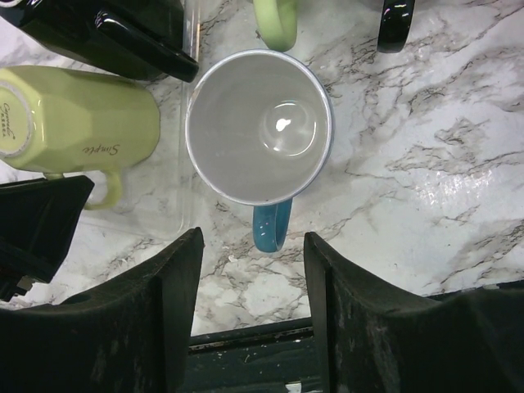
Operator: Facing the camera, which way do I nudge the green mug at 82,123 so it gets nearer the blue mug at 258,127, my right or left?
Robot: left
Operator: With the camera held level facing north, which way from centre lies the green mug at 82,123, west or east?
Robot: west
